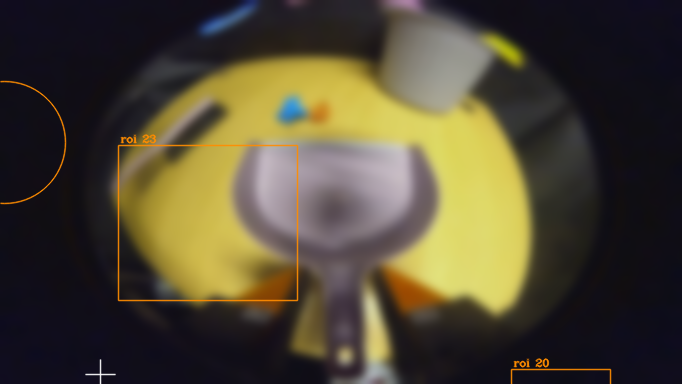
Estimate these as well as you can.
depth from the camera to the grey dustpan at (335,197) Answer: 172 mm
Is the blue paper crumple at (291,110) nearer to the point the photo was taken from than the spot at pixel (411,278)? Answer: no
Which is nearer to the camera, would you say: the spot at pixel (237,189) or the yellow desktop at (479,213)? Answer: the spot at pixel (237,189)
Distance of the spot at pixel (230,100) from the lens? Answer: 262 mm
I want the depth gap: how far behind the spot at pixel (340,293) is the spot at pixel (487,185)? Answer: 96 mm
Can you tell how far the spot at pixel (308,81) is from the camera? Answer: 282 mm
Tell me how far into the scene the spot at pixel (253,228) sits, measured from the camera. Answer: 128 mm
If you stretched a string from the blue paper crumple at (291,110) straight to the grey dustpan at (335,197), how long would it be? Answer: 166 mm
